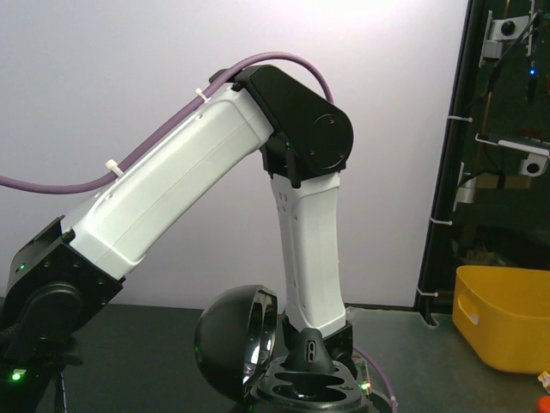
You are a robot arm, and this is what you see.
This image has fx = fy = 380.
From the camera, how far is point 218,124? (in cm) Just the number.

30.6

What distance separates point 228,259 from the camera? (in cm) Just the number.

78.1

Does point 186,367 or point 482,217 sit farther from the camera?

point 482,217

how far away is point 401,212 from the camera in this shot
(in cm) Just the number.

75.0

How far is point 235,66 to point 473,127? (in cm) Just the number.

55.6

I want to know how far point 235,66 is from the camera. (in cm) Just the number.

34.3

How far off is point 228,259 from point 401,212? (in cm) Just the number.

37.0

